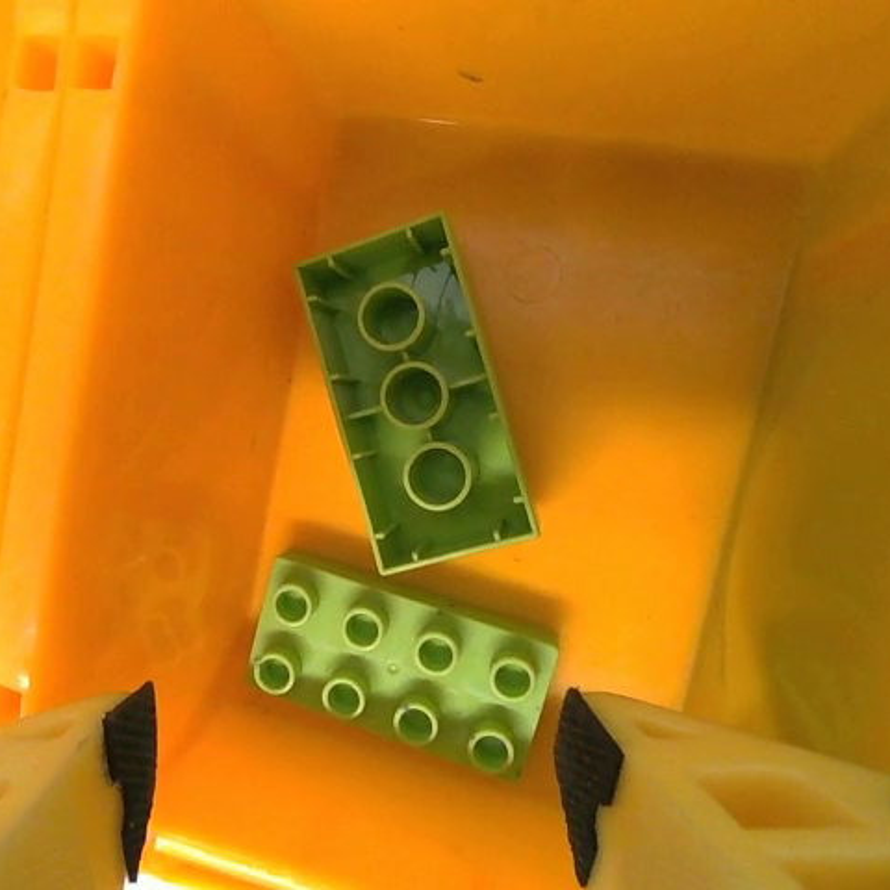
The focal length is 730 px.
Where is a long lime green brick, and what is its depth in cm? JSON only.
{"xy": [414, 394], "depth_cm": 14.3}
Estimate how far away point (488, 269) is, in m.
0.156
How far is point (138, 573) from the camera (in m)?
0.121
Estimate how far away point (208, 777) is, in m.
0.148
